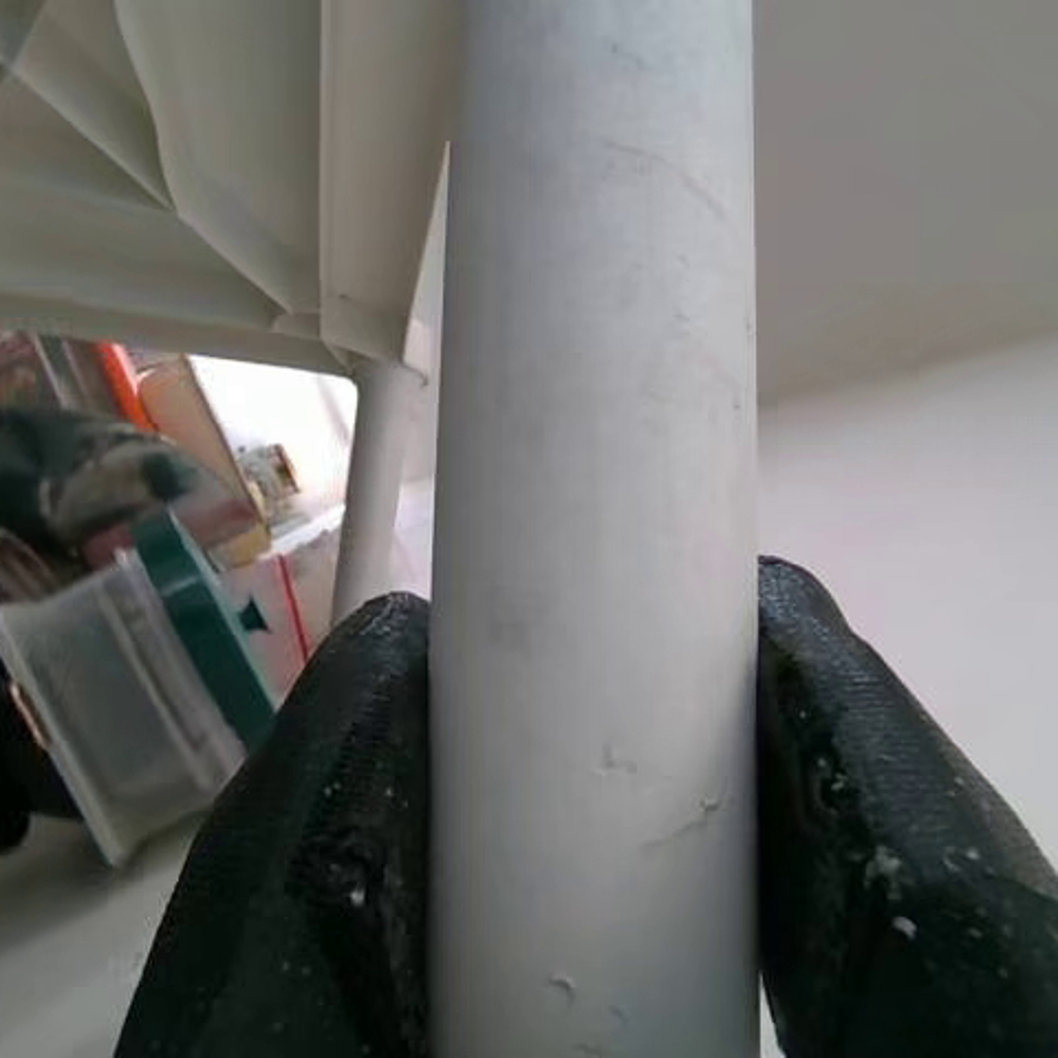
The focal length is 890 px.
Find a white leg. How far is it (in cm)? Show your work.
Pixel: (596, 463)
Edge pixels: (437, 529), (754, 529)
Apparent span = 754 - 437 = 317 px
Actual span ~ 2.7 cm
Depth = focal length * actual span / apparent span = 890 * 2.7 / 317 = 7.6 cm
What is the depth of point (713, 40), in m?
0.074
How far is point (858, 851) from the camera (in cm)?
6.2
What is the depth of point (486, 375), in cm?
7.5
